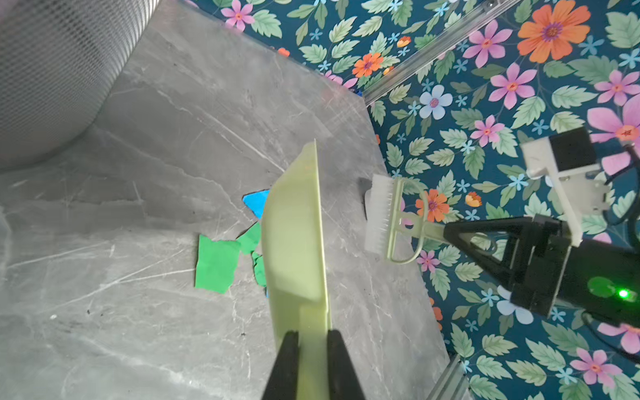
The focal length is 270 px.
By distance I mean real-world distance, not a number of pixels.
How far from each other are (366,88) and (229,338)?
74.1 cm

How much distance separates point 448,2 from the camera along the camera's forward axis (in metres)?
0.615

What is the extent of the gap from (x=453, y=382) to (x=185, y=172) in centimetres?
71.5

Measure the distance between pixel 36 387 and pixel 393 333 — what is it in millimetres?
509

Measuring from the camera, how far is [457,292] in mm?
725

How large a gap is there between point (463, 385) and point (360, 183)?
526 mm

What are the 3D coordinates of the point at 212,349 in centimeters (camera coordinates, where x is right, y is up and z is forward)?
(-11.6, -14.9, 29.3)

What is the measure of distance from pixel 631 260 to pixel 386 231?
0.218 metres

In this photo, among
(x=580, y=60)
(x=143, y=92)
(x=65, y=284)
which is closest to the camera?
(x=65, y=284)

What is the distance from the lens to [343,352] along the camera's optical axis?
0.267ft

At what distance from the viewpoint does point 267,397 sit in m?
0.067

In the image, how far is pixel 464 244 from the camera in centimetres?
30.1

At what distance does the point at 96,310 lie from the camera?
23.3cm

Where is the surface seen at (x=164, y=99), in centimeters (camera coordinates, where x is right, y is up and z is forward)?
(-20.1, 12.2, 34.2)

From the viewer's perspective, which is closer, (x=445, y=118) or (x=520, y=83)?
(x=520, y=83)

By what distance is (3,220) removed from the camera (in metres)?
0.209

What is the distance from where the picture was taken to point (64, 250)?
23.0 centimetres

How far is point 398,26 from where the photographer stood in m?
0.638

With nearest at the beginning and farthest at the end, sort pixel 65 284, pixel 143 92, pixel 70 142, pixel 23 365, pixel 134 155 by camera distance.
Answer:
pixel 23 365 → pixel 65 284 → pixel 70 142 → pixel 134 155 → pixel 143 92

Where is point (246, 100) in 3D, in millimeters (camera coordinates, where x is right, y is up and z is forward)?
(-125, 156, 451)

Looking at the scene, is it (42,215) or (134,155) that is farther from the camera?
(134,155)

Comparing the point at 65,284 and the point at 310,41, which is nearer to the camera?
the point at 65,284

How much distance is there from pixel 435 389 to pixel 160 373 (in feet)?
1.841
